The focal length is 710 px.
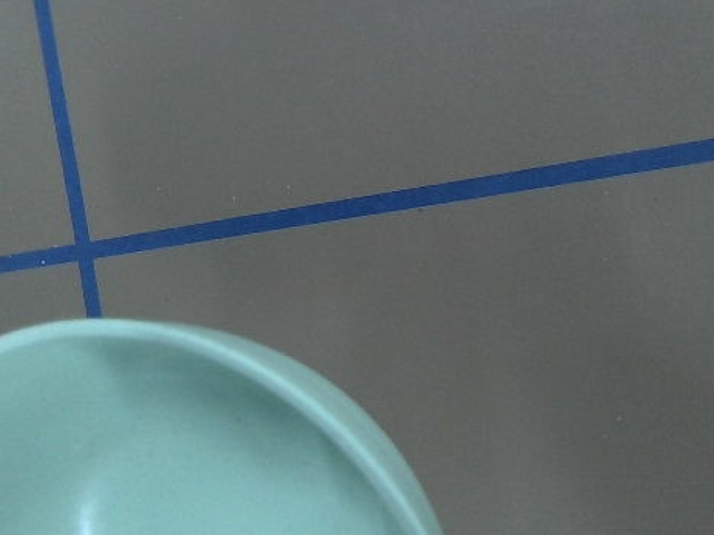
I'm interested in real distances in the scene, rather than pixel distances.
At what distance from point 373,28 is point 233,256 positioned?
0.468 feet

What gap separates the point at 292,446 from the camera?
19.2 cm

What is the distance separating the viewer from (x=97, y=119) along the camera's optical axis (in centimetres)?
41.0

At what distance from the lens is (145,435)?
0.645 ft

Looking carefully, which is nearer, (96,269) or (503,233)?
(503,233)

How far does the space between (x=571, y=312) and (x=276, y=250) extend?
0.511 ft

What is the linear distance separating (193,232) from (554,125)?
201mm

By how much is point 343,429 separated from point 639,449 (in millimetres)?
222

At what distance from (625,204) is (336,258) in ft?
0.48

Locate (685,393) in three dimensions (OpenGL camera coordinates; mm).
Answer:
(154, -59, -330)

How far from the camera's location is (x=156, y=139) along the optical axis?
0.40 meters

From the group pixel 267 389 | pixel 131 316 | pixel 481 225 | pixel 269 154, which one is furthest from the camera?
pixel 131 316

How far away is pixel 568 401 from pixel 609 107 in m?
0.14

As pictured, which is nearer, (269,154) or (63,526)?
(63,526)

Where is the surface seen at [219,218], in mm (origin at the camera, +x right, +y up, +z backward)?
(-75, 27, -393)

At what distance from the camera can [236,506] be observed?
194 millimetres

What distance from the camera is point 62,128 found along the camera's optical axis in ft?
1.37

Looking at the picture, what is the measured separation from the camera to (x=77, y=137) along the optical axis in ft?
1.36

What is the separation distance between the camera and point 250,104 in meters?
0.38

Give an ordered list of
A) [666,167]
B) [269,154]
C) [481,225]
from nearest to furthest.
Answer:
[666,167], [481,225], [269,154]

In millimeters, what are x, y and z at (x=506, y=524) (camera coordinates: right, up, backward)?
(75, -129, -362)

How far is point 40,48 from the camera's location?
41.7cm
